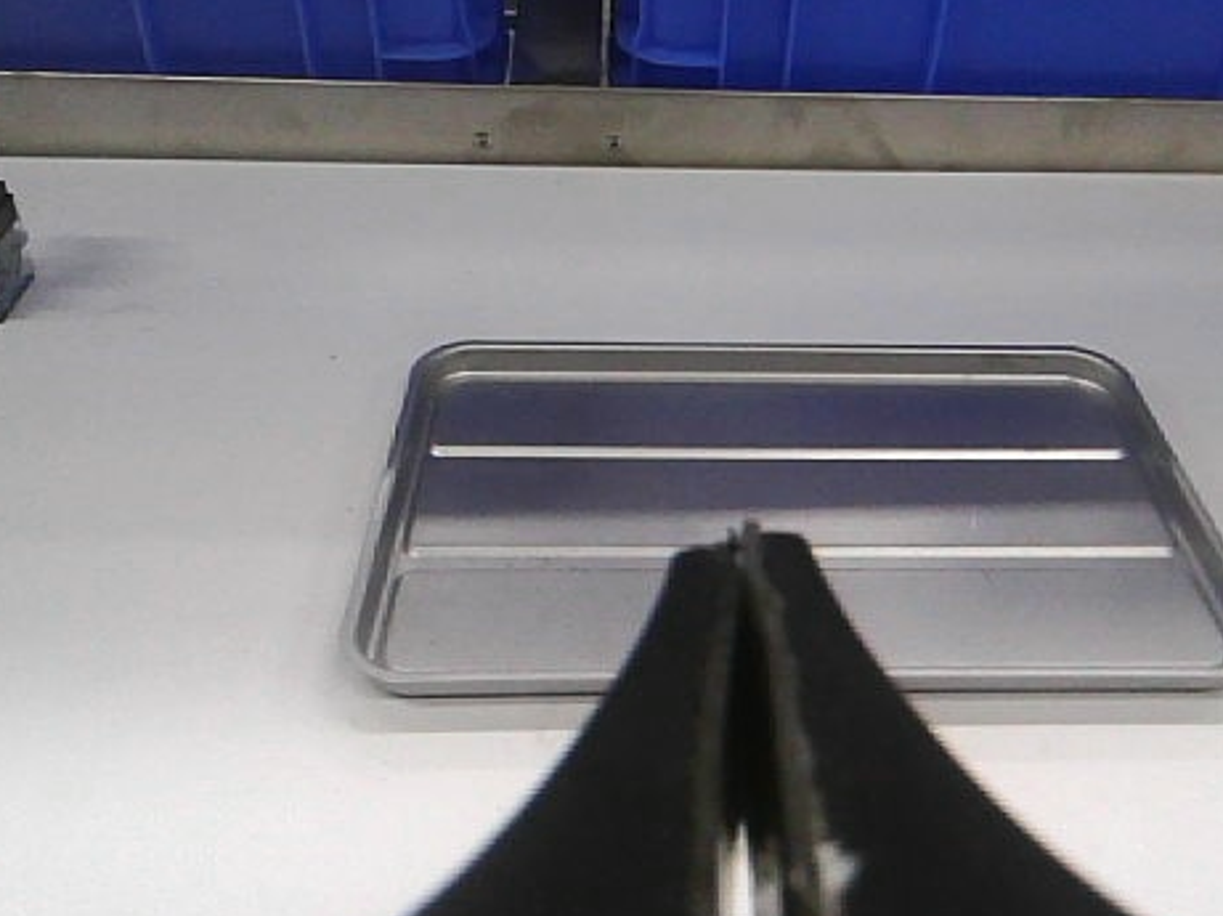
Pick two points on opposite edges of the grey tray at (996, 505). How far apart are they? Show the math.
True size ≈ 23.7 cm
Edge pixels: (375, 519), (1208, 519)
Size in the image = 1208 − 375 = 833 px
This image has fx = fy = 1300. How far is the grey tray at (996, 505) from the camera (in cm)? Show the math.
Depth = focal length × true size ÷ size in the image = 1300 × 23.7 ÷ 833 = 37.0 cm
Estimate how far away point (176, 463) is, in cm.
39.1
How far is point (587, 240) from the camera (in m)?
0.52
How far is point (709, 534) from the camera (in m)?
0.37
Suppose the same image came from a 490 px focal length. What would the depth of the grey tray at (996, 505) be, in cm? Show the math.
Depth = focal length × true size ÷ size in the image = 490 × 23.7 ÷ 833 = 13.9 cm
